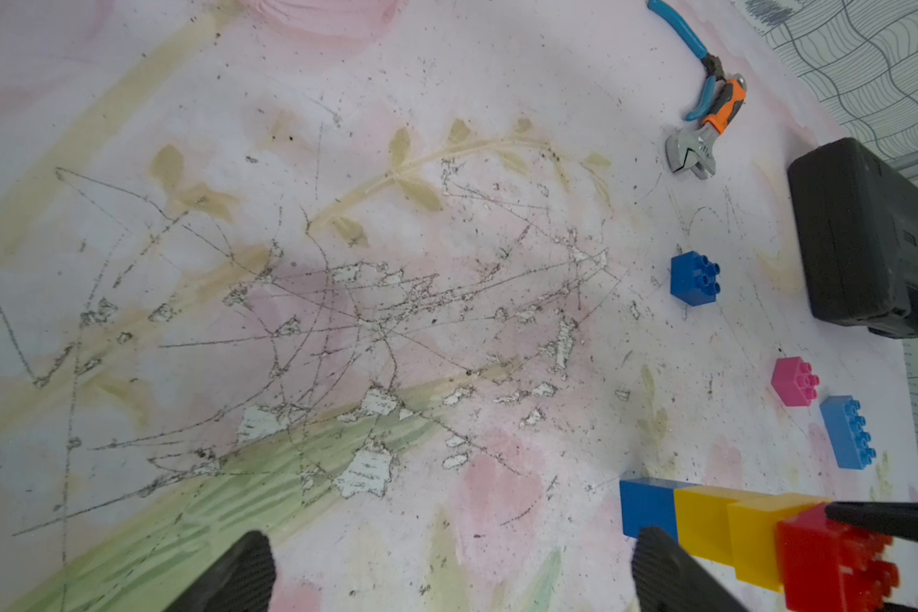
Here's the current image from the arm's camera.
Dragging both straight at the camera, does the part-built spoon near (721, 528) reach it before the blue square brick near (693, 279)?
yes
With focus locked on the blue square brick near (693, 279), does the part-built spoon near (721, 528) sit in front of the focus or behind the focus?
in front of the focus
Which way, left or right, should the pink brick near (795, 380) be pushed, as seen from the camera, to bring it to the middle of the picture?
left
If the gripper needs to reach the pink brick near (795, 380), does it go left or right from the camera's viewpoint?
right
